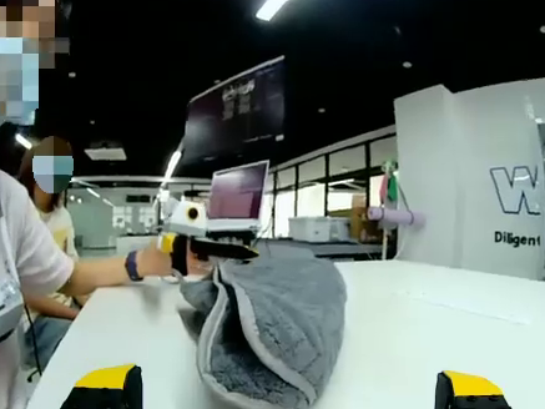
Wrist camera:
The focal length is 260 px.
depth separation point 271,311 to point 352,242: 2.5 m.
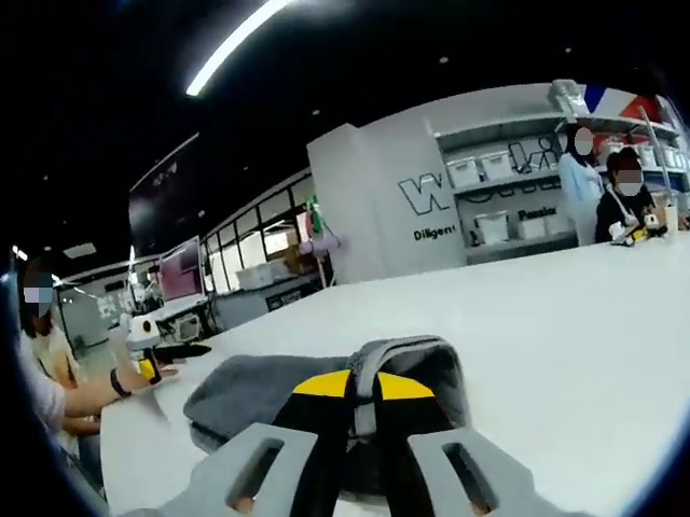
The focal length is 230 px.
depth separation point 490,361 to point 294,200: 3.8 m.
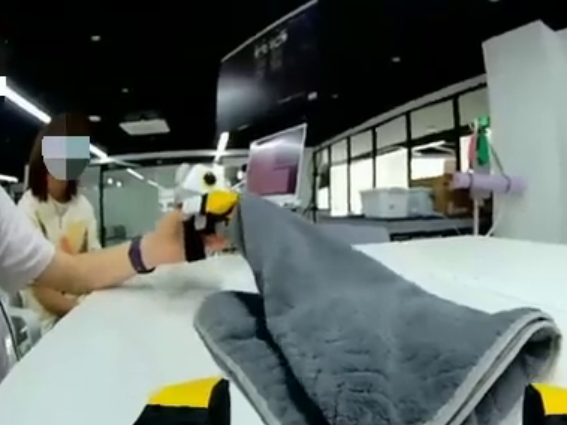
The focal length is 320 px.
depth separation point 106,328 to point 466,102: 3.1 m.
